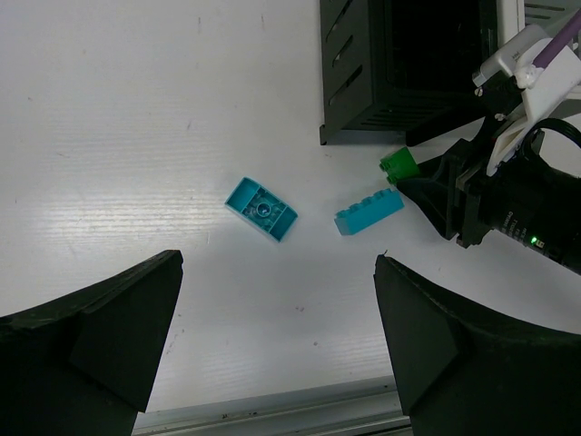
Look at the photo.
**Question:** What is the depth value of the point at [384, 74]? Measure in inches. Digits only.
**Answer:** 9.8

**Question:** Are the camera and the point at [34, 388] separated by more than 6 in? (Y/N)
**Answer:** N

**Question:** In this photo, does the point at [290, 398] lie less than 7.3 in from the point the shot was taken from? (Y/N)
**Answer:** N

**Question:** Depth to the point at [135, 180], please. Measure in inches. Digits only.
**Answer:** 13.2

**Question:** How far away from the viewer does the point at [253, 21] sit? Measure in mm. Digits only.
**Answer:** 363

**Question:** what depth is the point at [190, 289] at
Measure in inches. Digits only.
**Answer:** 13.5

